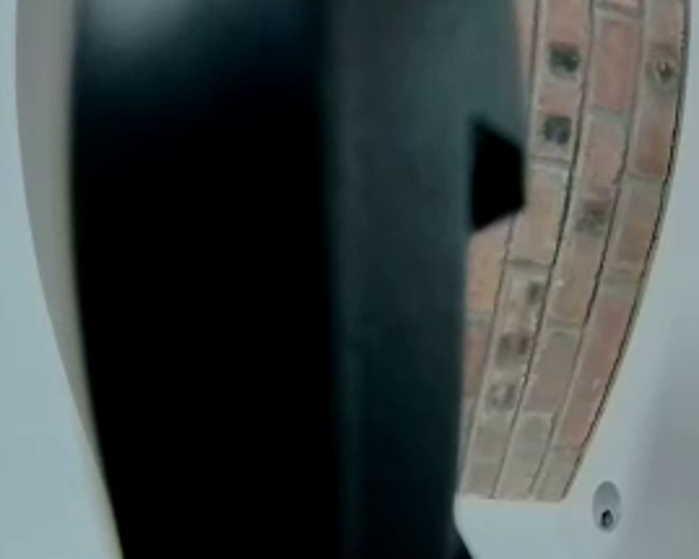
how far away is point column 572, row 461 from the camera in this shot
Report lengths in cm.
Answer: about 36.3 centimetres
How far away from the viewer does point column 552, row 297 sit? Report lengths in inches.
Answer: about 13.4 inches
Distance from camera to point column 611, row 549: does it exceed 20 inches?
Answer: no
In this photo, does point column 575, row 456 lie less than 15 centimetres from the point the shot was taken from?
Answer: no
